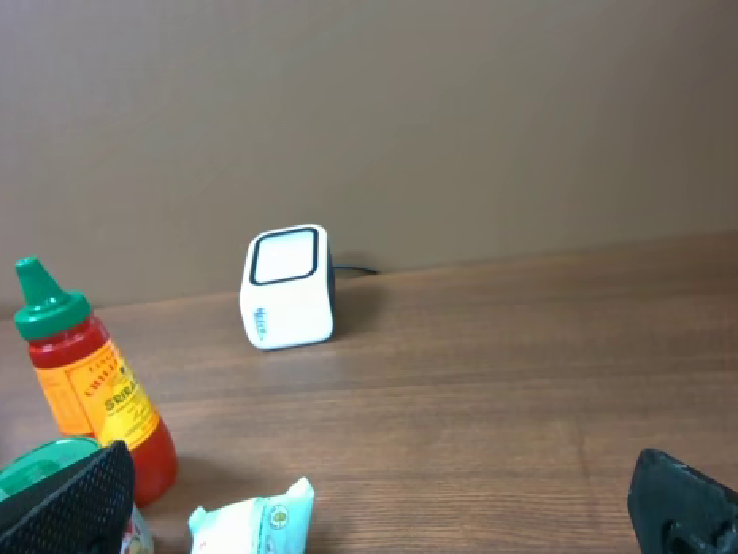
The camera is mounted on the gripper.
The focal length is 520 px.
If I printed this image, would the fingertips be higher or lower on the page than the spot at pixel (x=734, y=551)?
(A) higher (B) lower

(A)

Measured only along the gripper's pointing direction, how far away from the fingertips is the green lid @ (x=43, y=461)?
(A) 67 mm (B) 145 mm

(B)

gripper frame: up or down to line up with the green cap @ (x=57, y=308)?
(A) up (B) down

(B)

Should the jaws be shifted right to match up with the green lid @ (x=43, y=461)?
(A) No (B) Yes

(A)

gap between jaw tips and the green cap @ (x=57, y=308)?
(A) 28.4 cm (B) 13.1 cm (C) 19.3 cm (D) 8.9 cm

(A)

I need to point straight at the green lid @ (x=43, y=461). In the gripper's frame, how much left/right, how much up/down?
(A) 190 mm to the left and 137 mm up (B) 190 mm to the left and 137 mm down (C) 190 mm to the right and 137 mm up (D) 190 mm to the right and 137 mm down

(B)

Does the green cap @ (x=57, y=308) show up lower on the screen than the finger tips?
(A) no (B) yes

(A)

